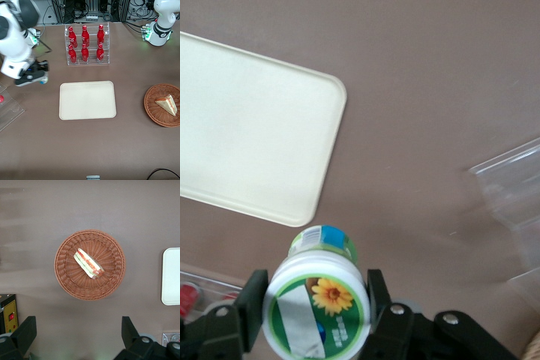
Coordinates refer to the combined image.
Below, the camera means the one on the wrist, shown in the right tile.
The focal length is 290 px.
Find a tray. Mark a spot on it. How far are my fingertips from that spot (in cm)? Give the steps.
Where the fingertips would meet: at (318, 279), depth ≈ 15.5 cm
Tray: at (221, 120), depth ≈ 49.0 cm
Ahead = object depth - fingertip depth = 49.0 - 15.5 = 33.5 cm
Right of the fingertips ≈ -18.6 cm
Down from the fingertips ≈ -15.6 cm
Total distance = √(ahead² + right² + down²) = √(33.5² + (-18.6)² + (-15.6)²) = 41.4 cm
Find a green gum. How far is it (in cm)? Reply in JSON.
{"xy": [315, 303], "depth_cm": 13.8}
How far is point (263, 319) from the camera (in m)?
0.138
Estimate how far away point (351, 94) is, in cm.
48.1
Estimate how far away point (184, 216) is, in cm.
52.9
